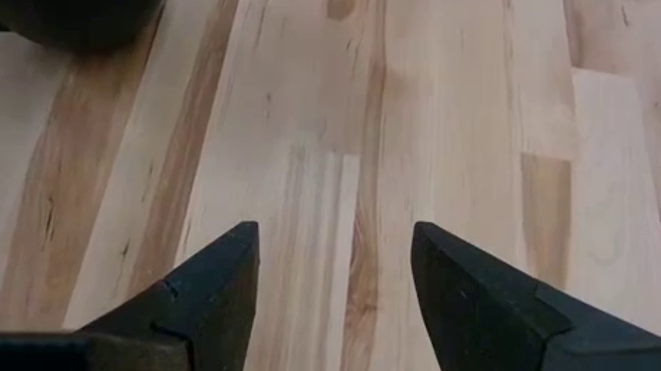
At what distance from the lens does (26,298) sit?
0.214m

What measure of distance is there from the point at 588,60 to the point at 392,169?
16.4 centimetres

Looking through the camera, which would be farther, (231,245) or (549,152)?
(549,152)

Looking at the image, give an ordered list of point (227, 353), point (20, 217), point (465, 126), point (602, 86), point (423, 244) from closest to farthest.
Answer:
point (227, 353) → point (423, 244) → point (20, 217) → point (465, 126) → point (602, 86)

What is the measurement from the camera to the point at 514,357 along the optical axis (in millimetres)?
69

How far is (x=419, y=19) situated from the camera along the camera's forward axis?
1.007 feet

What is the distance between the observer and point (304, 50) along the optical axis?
0.285 metres

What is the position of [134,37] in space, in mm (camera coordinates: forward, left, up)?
(270, 119, 90)

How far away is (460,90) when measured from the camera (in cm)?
29.2

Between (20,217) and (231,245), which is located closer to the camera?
(231,245)

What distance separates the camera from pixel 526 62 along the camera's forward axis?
0.308 m

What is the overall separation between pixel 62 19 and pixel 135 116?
0.061m

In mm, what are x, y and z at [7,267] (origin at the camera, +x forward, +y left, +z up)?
(217, 157, -40)

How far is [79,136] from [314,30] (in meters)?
0.154

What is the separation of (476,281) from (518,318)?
0.44 inches

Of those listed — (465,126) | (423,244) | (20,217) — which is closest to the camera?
(423,244)

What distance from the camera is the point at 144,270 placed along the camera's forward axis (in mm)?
227

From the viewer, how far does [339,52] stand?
28.9 cm

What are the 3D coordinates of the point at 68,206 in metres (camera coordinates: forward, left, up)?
(0.231, 0.135, -0.011)

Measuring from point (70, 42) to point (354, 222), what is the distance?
181 millimetres

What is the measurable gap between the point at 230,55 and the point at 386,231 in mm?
140

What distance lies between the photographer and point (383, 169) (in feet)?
0.871

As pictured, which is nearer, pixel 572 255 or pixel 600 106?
pixel 572 255
